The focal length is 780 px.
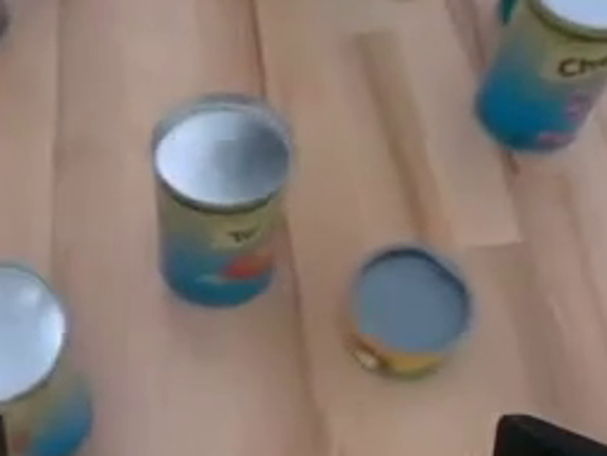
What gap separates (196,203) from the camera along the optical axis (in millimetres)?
358

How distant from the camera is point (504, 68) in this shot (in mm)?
495

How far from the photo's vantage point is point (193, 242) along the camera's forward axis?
38.4 cm

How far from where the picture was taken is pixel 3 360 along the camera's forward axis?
304 millimetres

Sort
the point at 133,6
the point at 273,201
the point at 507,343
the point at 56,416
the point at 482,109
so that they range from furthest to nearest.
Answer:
the point at 133,6, the point at 482,109, the point at 507,343, the point at 273,201, the point at 56,416

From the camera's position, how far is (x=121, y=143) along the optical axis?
49.2 centimetres

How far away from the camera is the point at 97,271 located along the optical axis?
17.28 inches

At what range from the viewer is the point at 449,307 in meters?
0.417

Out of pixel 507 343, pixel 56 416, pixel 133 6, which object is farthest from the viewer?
pixel 133 6

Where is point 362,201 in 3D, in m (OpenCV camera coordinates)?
(0.033, -0.015, 0.486)

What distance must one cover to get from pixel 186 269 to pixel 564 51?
0.772ft

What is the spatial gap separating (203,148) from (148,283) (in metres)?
0.100

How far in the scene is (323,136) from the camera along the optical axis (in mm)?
512

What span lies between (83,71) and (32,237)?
135 millimetres

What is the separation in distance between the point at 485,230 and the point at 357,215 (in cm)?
7.5

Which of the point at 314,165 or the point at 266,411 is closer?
the point at 266,411

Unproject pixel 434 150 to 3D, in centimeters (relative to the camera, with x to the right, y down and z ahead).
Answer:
(7.9, -4.7, 51.4)

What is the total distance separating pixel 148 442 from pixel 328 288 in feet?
0.440

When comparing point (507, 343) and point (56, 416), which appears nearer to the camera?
point (56, 416)

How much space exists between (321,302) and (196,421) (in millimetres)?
98

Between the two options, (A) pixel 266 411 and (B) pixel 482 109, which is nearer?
(A) pixel 266 411

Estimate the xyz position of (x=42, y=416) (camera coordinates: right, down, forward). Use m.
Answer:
(-0.113, 0.081, 0.322)

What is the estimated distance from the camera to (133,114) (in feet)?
1.665
